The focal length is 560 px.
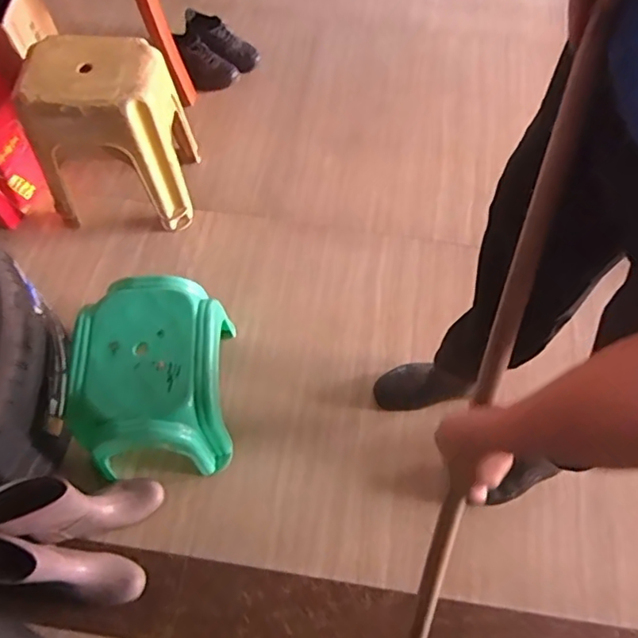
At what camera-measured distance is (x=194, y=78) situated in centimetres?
167.5

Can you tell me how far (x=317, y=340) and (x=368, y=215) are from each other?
1.296 feet

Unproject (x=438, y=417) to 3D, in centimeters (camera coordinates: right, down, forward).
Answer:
(26.3, 21.7, 124.0)

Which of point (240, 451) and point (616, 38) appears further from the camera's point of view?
point (240, 451)

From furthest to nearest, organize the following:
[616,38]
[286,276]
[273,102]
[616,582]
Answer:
1. [273,102]
2. [286,276]
3. [616,582]
4. [616,38]

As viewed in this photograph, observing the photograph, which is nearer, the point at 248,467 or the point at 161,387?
the point at 161,387

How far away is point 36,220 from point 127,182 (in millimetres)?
251

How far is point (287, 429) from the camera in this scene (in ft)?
4.006

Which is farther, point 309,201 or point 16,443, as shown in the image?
point 309,201

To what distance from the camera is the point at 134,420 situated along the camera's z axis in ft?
3.167

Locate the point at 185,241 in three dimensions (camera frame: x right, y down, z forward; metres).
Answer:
(-0.340, -0.197, 1.438)

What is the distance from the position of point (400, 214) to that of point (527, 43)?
0.758 meters

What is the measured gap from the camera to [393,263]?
143.4 centimetres

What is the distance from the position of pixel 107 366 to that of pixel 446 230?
90.1 centimetres

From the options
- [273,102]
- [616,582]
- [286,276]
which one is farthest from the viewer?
[273,102]

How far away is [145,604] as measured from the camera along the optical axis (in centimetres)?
105.5

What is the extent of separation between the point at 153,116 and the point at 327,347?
634 mm

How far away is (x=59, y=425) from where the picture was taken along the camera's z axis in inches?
43.03

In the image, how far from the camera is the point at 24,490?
2.986 ft

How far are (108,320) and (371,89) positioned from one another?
1138mm

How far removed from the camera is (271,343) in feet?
4.326

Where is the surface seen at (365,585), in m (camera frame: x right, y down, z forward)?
(0.089, 0.509, 1.079)

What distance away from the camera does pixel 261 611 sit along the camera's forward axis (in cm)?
104.8
